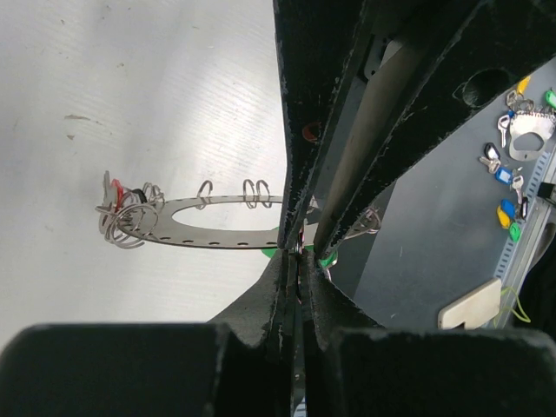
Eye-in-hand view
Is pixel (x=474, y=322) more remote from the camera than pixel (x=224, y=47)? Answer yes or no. Yes
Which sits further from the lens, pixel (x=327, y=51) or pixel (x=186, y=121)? Pixel (x=186, y=121)
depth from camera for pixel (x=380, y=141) About 3.6 inches
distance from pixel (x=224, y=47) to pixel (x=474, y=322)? About 24.6 inches
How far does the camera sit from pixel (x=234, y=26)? About 14.1 inches
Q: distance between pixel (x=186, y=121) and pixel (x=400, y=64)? About 11.8 inches
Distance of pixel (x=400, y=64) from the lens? About 3.3 inches
